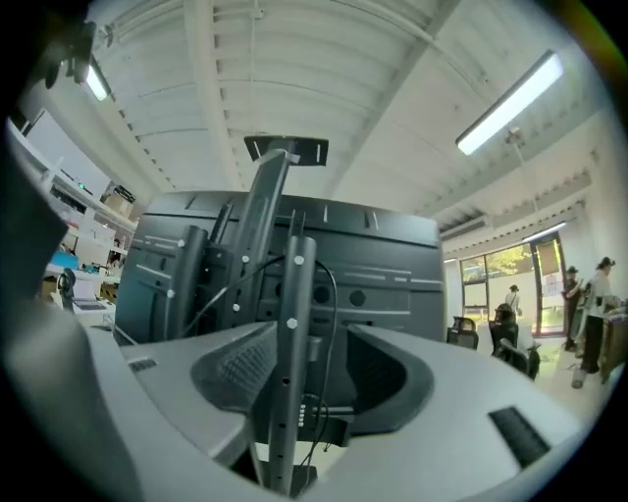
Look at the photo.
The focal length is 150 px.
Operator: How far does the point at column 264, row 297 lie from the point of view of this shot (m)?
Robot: The depth is 0.258 meters.
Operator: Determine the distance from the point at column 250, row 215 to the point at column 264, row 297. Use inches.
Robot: Best guess: 6.7 inches.
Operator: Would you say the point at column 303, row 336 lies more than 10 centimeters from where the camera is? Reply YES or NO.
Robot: YES.
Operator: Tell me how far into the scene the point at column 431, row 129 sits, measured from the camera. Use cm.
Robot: I'd say 105.1 centimeters.
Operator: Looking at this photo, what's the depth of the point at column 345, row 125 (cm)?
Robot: Roughly 123.1 centimeters.
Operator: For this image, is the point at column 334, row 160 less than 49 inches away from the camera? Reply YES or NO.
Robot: NO.
